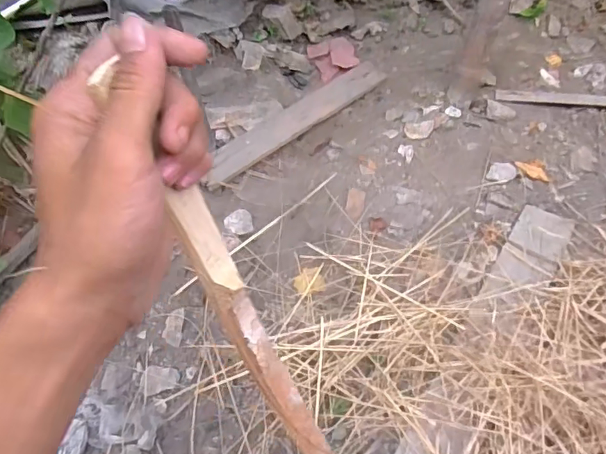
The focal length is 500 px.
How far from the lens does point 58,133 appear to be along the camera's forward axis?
0.21 metres

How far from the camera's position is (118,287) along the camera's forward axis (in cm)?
21.0

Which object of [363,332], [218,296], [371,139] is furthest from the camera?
[371,139]

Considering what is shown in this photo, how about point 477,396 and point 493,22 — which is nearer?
point 477,396

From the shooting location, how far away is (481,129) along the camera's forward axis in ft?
4.02

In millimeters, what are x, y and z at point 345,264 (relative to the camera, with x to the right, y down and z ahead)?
(86, 76, 1023)

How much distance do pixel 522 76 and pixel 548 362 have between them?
31.65 inches

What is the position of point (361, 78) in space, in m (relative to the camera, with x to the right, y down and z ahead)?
(0.154, -0.396, 1.335)

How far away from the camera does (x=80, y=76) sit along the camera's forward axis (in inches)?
8.62

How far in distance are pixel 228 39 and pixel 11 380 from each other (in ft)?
4.21

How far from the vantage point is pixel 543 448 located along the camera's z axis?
2.405 ft

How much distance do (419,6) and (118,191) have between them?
1.45m

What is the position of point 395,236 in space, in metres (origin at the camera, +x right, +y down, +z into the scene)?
(0.196, 0.020, 1.064)

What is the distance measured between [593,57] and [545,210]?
0.54 m

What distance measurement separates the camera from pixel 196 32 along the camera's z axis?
1327mm

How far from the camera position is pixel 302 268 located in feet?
3.42

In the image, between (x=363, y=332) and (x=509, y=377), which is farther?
(x=363, y=332)

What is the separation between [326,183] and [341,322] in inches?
13.06

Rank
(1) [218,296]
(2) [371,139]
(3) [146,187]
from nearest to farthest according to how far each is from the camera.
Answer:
(3) [146,187] < (1) [218,296] < (2) [371,139]

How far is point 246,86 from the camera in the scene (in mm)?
1320

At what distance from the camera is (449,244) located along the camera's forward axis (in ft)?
3.41

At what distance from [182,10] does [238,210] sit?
603 mm

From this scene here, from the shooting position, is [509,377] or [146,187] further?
[509,377]
